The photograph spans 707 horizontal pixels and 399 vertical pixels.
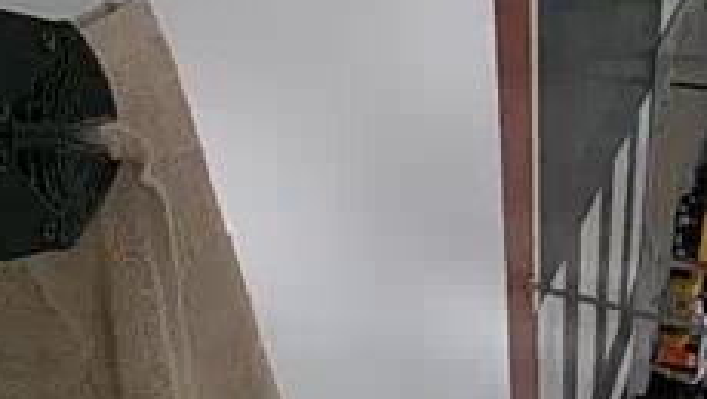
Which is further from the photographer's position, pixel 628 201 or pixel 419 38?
pixel 628 201

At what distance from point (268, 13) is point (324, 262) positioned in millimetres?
182

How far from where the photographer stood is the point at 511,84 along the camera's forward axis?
3.104 metres

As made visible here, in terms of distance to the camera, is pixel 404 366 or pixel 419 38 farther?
pixel 404 366

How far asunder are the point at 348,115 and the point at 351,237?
0.094 metres

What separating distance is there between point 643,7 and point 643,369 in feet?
15.634

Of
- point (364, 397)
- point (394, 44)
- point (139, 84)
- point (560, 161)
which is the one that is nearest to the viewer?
point (139, 84)

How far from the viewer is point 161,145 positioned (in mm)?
311

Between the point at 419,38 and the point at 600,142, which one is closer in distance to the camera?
the point at 419,38

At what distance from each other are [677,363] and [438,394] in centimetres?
865.9

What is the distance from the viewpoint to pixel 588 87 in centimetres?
430.7

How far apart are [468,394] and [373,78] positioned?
1.416 feet

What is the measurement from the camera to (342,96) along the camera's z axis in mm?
444

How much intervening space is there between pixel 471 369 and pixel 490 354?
1.81 inches

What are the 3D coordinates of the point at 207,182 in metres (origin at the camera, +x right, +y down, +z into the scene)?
(-0.075, -0.009, 0.342)

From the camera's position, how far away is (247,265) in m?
0.403

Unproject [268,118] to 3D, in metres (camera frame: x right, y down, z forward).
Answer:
(-0.050, -0.048, 0.387)

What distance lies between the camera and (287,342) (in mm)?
456

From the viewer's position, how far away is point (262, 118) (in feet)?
1.254

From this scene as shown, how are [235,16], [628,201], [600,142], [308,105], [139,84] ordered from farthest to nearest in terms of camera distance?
[628,201], [600,142], [308,105], [235,16], [139,84]

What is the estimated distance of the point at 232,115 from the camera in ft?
1.184

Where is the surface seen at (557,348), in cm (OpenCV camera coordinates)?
(140.0, 101.5, 471.8)

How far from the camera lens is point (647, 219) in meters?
7.177
